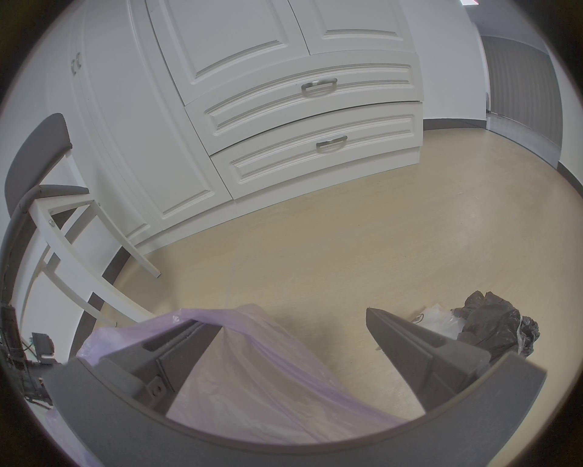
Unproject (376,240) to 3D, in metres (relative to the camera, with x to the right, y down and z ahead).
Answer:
(0.202, 0.016, 0.345)

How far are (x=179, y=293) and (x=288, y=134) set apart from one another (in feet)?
1.972

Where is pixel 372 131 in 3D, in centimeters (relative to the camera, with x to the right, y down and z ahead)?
(27.7, -34.9, 44.6)

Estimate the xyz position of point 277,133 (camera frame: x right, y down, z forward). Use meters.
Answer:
(-0.042, -0.312, 0.438)

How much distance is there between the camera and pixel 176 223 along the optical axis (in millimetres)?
609

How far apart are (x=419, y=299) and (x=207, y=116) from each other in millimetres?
686

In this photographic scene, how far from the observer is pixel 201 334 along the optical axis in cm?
6.6

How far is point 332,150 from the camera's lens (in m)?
0.493

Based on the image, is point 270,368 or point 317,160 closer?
point 270,368

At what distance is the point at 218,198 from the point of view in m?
0.564

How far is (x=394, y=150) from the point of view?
1.604ft

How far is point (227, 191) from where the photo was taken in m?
0.554

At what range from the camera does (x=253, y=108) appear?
37.8cm

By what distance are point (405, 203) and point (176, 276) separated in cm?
79.1

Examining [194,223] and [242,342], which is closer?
[242,342]

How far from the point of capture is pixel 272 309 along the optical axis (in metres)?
0.303

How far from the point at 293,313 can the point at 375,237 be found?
10.04 inches

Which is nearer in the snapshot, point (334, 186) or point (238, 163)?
point (238, 163)

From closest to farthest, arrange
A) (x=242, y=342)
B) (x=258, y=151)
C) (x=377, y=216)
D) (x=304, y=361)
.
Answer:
(x=304, y=361)
(x=242, y=342)
(x=377, y=216)
(x=258, y=151)

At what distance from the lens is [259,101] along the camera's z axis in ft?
1.203

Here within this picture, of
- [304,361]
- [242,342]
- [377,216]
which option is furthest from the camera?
[377,216]

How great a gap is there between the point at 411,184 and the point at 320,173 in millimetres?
332

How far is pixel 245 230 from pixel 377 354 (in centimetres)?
50.8
